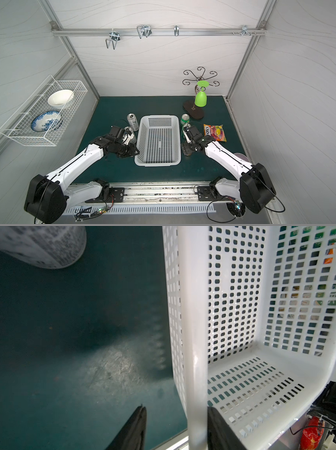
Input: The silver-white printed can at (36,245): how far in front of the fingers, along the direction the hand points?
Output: 0.021 m
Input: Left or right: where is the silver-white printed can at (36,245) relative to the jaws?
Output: left
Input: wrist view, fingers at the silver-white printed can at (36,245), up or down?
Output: up
